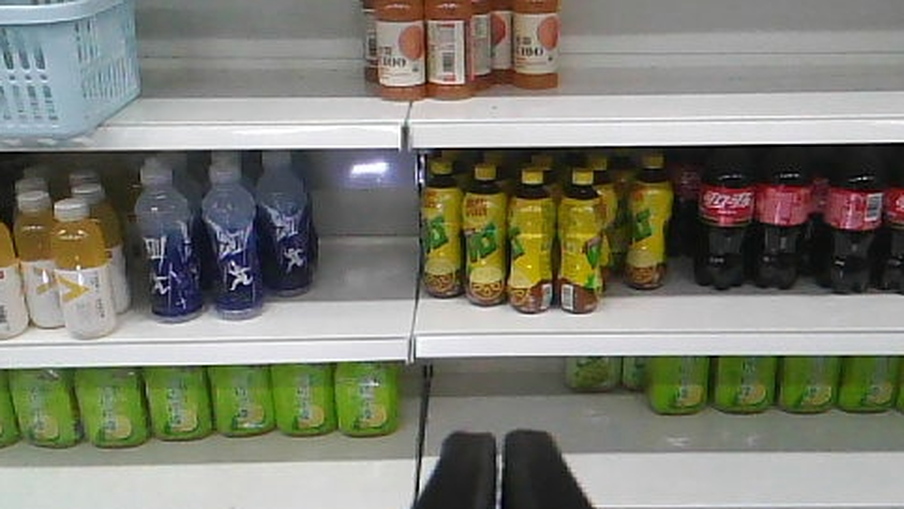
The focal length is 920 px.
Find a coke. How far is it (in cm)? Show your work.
Pixel: (729, 180)
Opposite edges: (699, 217), (751, 220)
Size in the image = sqrt((751 - 699)^2 + (220 - 217)^2) = 52 px
Physical size: about 6.5 cm
Depth = focal length * physical size / size in the image = 920 * 6.5 / 52 = 115.0 cm
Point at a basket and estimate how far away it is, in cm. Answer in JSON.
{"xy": [29, 45], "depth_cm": 101.2}
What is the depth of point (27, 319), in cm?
127.4
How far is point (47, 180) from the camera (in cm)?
129.8
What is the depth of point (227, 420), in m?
1.289
